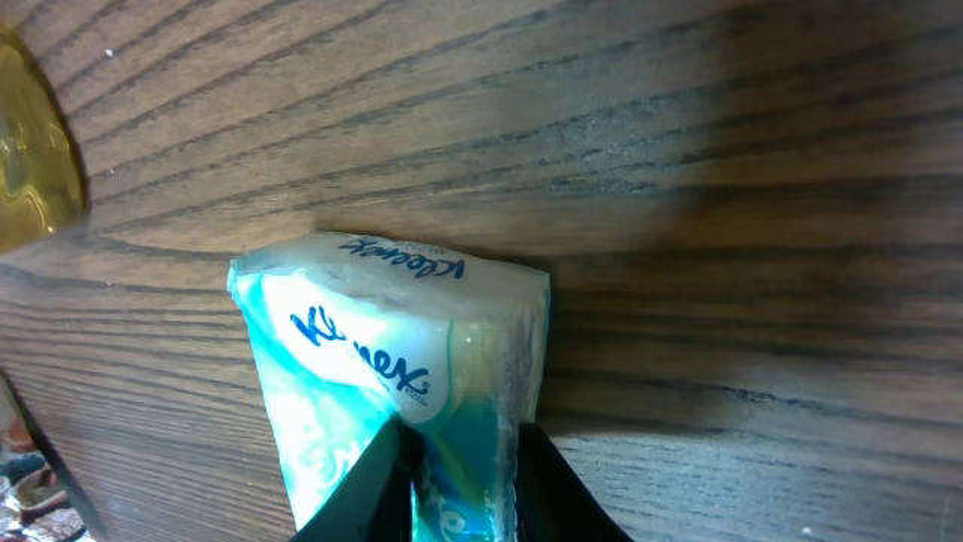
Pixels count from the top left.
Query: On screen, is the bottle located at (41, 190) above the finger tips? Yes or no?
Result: Yes
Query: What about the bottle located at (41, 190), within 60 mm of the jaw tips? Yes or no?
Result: No
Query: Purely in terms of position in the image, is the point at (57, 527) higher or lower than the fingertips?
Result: Lower
